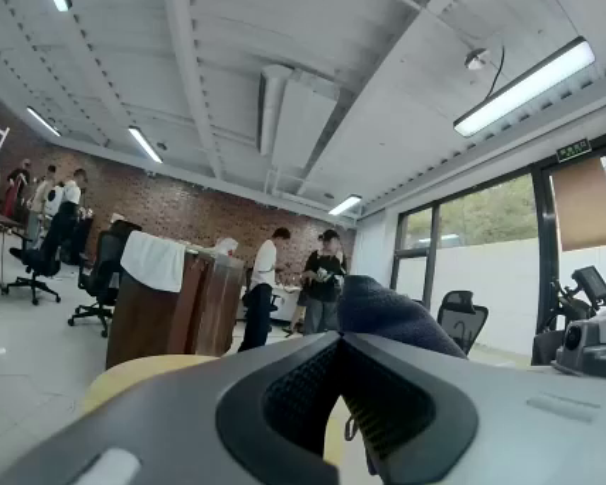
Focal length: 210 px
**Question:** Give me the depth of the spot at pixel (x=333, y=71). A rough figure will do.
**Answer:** 1.6 m.

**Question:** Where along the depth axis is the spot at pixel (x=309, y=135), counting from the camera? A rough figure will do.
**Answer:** 2.2 m.

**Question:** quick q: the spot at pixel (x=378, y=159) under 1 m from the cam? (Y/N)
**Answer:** N.

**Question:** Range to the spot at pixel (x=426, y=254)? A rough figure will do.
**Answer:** 2.9 m.

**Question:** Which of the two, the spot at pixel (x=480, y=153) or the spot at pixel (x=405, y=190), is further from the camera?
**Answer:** The spot at pixel (x=405, y=190).

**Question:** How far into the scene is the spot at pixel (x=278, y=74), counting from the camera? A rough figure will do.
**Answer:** 1.6 m.

